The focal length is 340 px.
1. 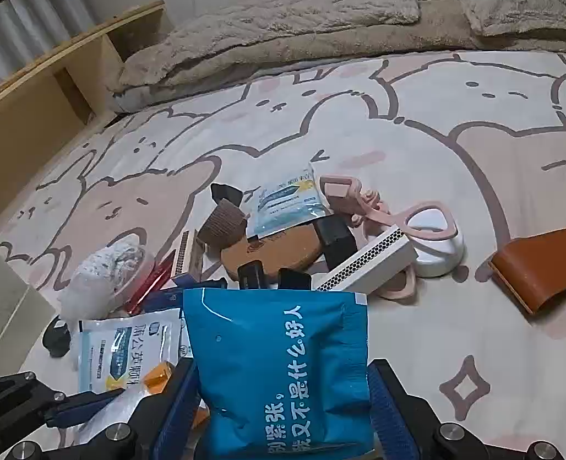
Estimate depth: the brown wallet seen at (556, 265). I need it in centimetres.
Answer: 16.0
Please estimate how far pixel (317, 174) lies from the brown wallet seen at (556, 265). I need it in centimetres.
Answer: 23.6
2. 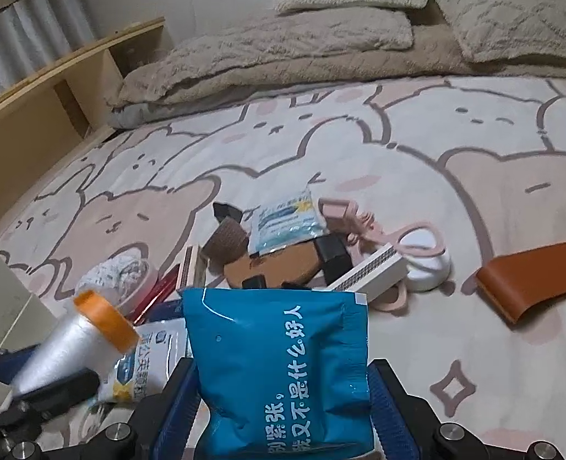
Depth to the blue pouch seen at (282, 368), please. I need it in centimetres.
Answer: 9.9
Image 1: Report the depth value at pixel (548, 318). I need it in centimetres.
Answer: 15.0
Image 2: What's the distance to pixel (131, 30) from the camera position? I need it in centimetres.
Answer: 97.0
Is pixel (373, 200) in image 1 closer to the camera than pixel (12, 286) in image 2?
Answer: Yep.
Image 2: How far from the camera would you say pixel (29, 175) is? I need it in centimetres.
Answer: 87.6
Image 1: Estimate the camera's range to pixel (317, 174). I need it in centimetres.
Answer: 33.9
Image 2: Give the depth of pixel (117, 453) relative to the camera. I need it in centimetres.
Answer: 6.0
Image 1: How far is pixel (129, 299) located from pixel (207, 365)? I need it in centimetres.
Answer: 23.0
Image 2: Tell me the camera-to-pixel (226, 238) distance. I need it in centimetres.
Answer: 30.5
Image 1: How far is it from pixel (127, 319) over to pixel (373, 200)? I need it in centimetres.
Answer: 21.3
